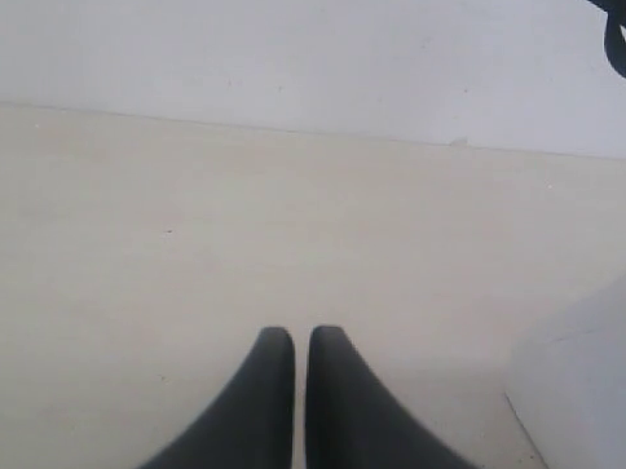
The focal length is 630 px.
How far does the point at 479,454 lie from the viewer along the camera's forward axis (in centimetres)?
35.5

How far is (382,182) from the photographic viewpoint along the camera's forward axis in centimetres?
62.6

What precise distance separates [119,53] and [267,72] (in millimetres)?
145

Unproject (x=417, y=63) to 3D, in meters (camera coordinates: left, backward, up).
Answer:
(-0.110, -0.674, 0.180)

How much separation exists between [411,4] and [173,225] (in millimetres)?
334

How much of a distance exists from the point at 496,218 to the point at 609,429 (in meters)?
0.262

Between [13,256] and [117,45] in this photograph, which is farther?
[117,45]

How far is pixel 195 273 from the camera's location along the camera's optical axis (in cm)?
45.2

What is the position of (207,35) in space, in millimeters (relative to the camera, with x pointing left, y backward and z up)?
(103, -622, 194)

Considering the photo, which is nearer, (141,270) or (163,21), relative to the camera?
(141,270)

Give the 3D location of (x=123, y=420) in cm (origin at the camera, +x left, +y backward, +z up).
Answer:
(9.9, -33.4, -9.8)

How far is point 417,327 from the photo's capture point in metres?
0.442

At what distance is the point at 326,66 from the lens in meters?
0.660

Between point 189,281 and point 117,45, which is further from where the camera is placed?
point 117,45

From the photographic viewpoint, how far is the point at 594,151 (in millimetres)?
776

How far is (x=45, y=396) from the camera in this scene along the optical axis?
0.339 metres

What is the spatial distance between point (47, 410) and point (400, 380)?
0.202 meters

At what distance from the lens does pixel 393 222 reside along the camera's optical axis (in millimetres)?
562

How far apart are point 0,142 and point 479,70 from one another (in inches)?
18.98

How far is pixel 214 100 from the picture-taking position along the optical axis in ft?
2.169

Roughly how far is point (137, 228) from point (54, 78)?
9.20 inches
